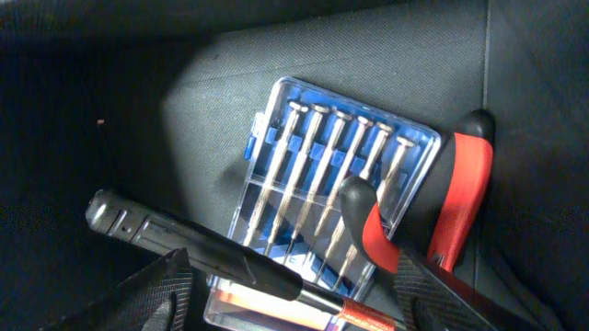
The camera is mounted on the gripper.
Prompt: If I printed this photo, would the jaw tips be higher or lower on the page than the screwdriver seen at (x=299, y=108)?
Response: lower

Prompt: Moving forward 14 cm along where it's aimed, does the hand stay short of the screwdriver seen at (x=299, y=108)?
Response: no

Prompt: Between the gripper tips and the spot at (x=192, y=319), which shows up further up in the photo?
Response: the gripper tips

